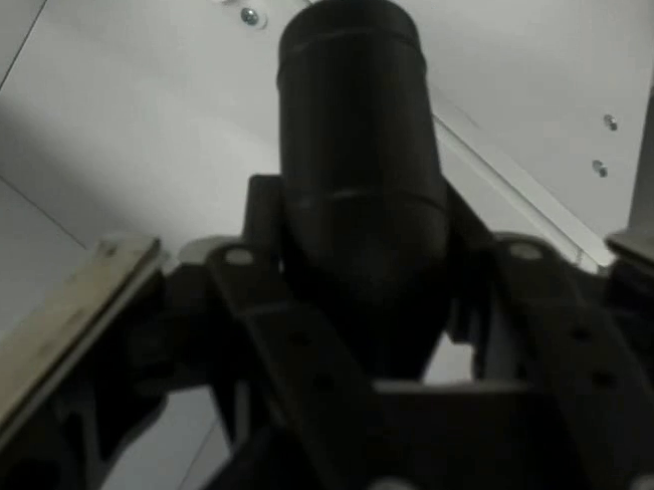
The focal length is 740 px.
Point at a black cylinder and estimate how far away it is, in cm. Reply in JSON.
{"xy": [363, 179], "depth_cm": 14.4}
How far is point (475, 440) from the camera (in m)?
0.087
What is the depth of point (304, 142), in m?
0.154
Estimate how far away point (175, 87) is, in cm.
34.5
